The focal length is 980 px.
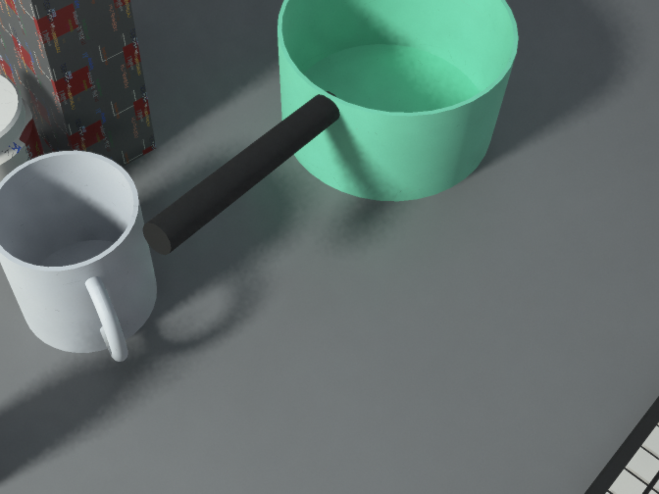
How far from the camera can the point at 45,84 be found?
0.652 meters

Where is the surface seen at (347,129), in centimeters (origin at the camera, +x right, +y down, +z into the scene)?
(1.2, -8.0, 66.8)

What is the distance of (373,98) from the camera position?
77.8 cm

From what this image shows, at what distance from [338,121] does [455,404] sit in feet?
0.670

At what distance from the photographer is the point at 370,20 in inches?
31.15

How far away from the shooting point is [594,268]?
0.695 m

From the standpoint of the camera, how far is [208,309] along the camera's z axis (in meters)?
0.666

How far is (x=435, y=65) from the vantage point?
801 mm

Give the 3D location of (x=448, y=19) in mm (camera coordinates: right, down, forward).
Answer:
(94, -180, 773)

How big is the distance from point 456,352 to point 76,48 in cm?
31.7

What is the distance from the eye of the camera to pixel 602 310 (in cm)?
67.5

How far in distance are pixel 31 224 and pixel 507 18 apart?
36.4 centimetres

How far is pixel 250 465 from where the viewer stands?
60.2cm

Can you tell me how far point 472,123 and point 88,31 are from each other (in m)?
0.264

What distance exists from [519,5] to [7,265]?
1.641 ft

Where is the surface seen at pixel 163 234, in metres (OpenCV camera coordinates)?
(-0.094, -0.007, 0.551)

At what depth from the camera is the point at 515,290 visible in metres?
0.682

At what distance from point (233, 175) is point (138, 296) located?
0.109m
